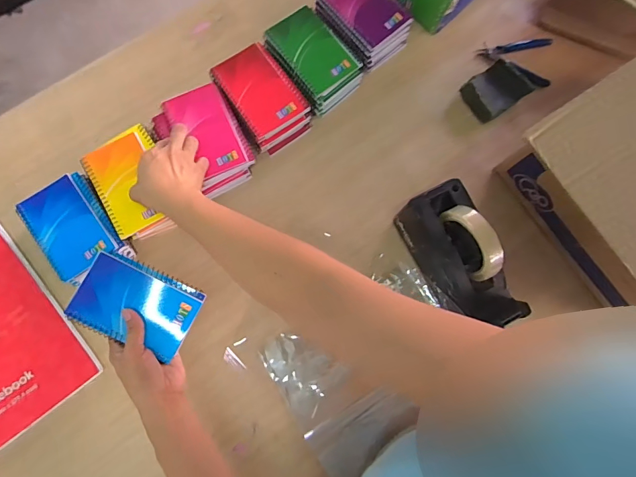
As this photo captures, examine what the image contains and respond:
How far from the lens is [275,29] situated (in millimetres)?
603

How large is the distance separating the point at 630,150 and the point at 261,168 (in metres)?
0.433

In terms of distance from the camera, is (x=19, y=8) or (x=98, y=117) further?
(x=19, y=8)

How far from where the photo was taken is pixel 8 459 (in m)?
0.486

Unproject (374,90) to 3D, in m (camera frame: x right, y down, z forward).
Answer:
(0.088, -0.236, 0.644)

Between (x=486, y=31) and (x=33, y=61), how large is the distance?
1796mm

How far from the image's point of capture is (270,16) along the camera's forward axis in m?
0.693

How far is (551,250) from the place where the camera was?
1.981ft

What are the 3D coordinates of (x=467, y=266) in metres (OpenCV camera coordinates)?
(0.203, 0.039, 0.546)

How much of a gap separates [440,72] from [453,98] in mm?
53

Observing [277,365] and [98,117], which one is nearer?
[277,365]

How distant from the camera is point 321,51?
23.60 inches

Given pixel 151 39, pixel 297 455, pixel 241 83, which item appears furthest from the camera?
pixel 151 39

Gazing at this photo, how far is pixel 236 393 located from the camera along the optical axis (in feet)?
1.731

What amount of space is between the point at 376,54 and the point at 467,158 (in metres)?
0.218

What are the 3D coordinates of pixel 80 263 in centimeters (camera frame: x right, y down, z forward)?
(-31.8, 3.3, 50.6)

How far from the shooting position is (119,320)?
0.440 meters

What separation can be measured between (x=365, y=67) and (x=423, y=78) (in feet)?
0.324

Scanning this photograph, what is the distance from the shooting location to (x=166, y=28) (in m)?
0.666

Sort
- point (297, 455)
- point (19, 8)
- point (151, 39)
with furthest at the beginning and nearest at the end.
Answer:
point (19, 8) > point (151, 39) > point (297, 455)

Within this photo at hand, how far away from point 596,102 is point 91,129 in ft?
2.136

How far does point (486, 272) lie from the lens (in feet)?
1.637
